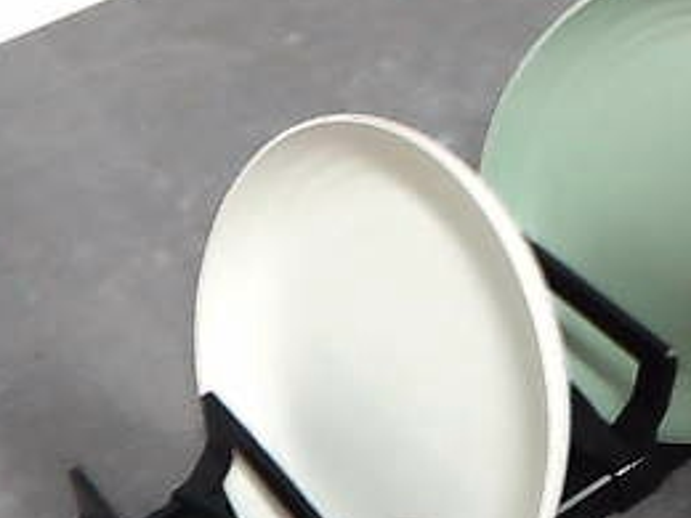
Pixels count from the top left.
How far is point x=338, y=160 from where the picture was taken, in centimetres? about 46 centimetres
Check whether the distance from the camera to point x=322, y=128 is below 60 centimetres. yes
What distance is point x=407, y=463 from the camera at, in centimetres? about 45 centimetres
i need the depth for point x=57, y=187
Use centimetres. about 70 centimetres
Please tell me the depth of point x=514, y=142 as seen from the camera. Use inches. about 22 inches
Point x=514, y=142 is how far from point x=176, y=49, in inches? about 12 inches
